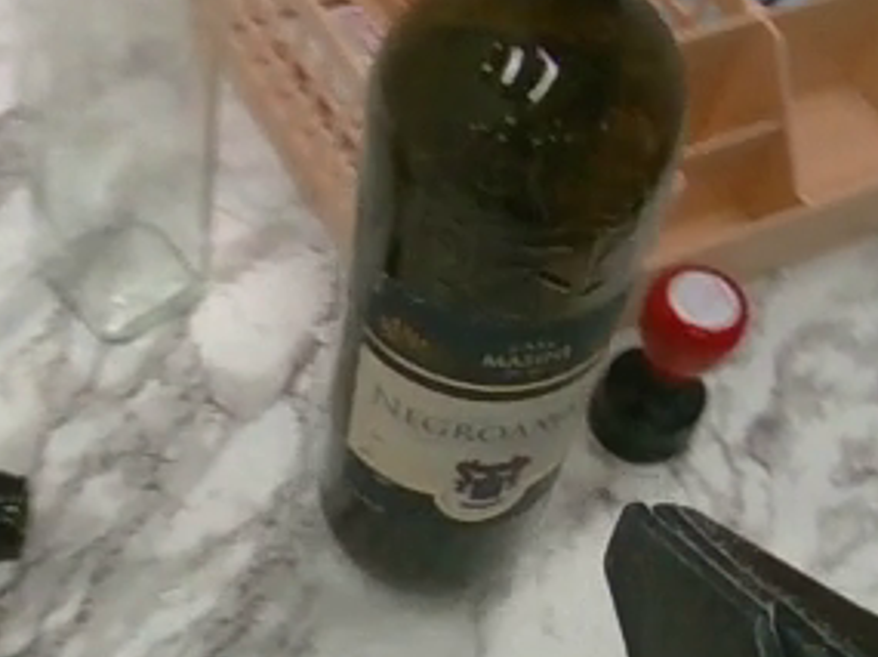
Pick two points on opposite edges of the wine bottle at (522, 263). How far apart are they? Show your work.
True size ≈ 6.8 cm
Opposite edges: (351, 243), (632, 277)
Apparent size = √((632 − 351)² + (277 − 243)²) = 283 px
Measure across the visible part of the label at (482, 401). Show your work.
True size ≈ 6.2 cm
Opposite edges: (356, 384), (584, 415)
Apparent size = √((584 − 356)² + (415 − 384)²) = 230 px
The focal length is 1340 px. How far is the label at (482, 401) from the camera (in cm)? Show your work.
Depth = focal length × true size / apparent size = 1340 × 6.2 / 230 = 36.1 cm
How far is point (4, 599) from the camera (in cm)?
44.4
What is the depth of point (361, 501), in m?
0.41
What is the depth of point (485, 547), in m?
0.41
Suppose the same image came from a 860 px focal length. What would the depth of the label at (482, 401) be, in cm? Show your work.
Depth = focal length × true size / apparent size = 860 × 6.2 / 230 = 23.2 cm
